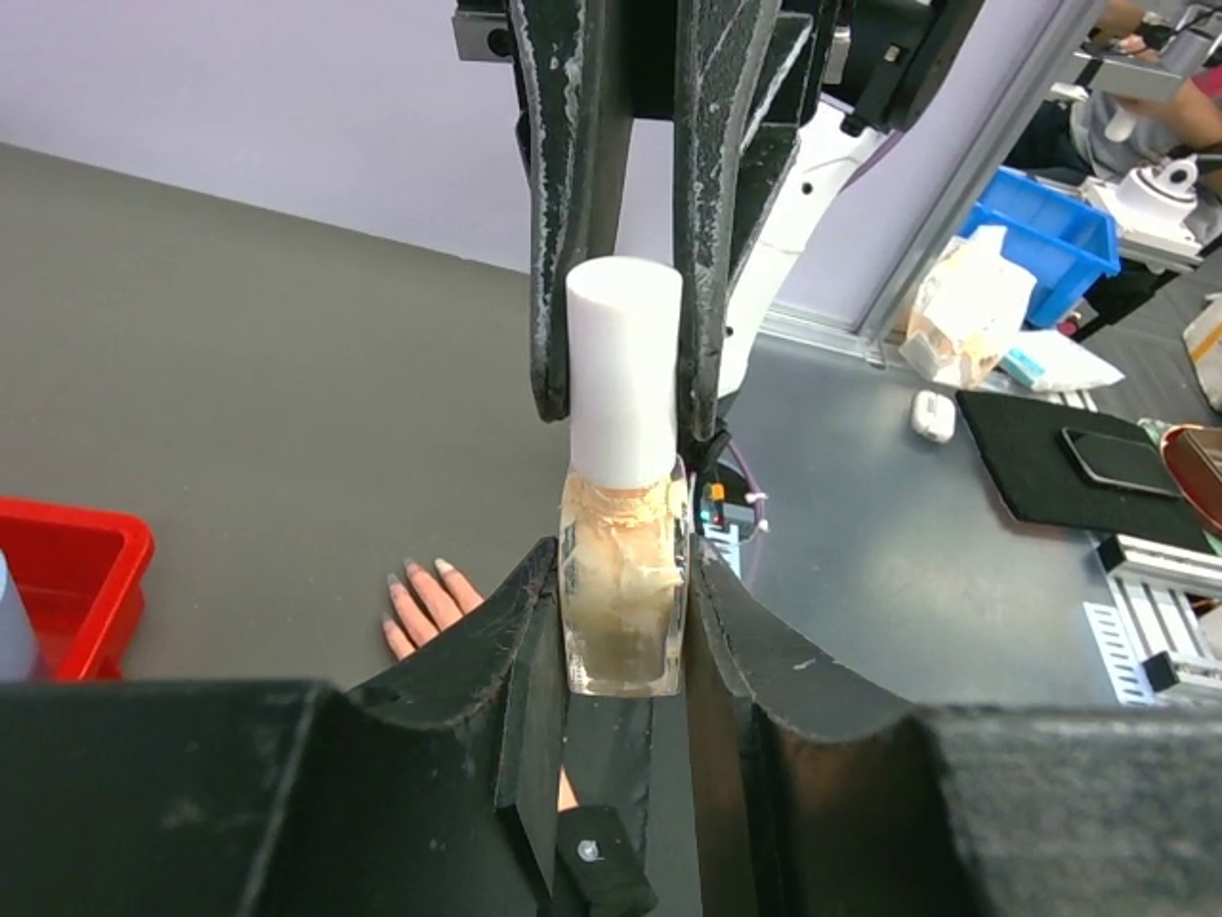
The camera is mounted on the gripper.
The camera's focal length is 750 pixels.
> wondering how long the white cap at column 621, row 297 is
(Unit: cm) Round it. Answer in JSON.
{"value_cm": 3}
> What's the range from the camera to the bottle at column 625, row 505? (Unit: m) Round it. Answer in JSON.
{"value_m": 0.11}
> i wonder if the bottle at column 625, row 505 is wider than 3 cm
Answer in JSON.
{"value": false}
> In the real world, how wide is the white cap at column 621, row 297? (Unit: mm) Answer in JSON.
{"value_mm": 14}
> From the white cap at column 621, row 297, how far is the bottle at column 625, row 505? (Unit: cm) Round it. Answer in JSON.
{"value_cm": 3}
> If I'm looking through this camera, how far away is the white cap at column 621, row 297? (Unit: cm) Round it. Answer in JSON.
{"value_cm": 9}
